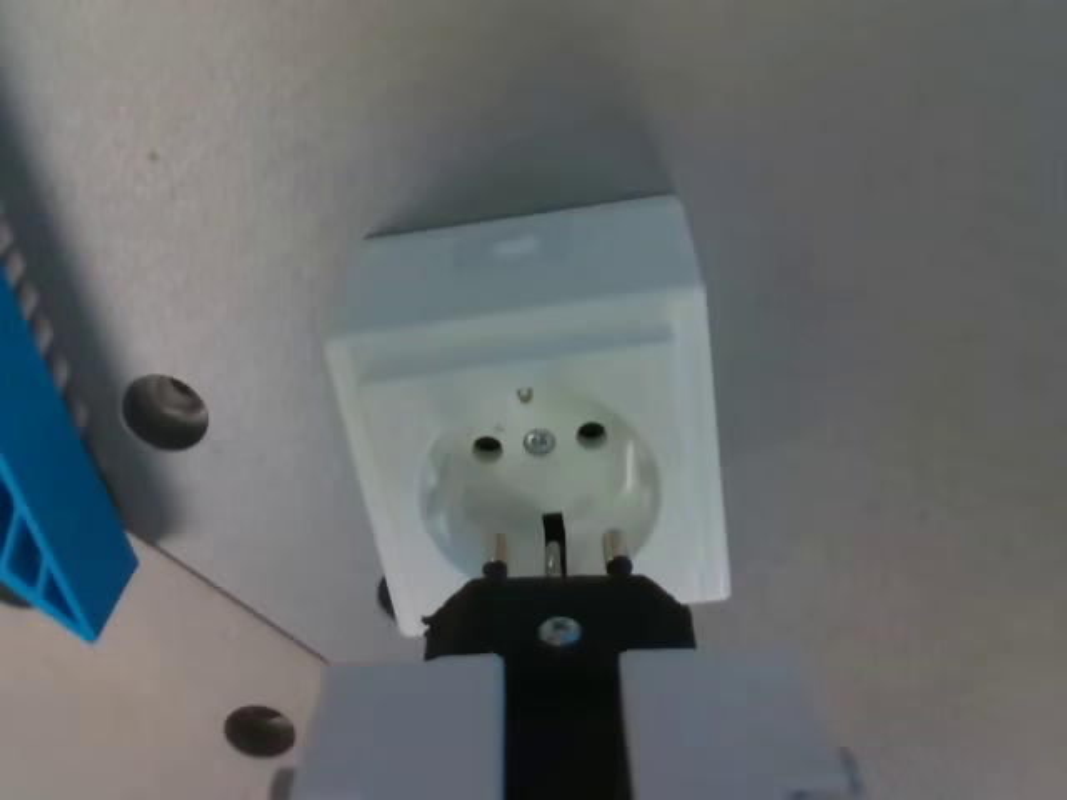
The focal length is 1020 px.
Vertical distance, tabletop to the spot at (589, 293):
0.043 m
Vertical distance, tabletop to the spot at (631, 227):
0.015 m
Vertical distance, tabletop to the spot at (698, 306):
0.047 m
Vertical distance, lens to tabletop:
0.193 m
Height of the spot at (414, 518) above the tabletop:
0.050 m
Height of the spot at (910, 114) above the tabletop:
0.000 m
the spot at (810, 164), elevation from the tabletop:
0.000 m
